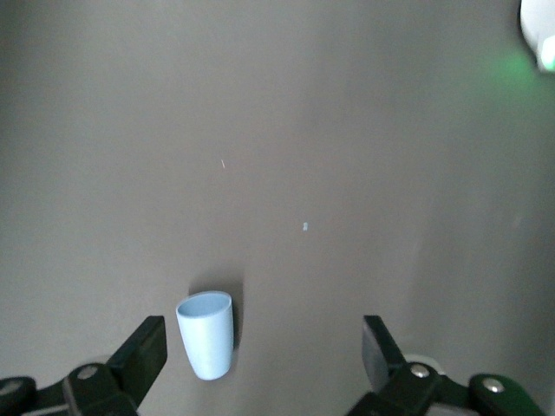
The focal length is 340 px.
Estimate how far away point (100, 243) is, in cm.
49.2
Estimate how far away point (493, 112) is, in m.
0.572
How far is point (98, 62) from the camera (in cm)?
47.0
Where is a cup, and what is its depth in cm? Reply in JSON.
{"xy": [205, 334], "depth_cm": 47.0}
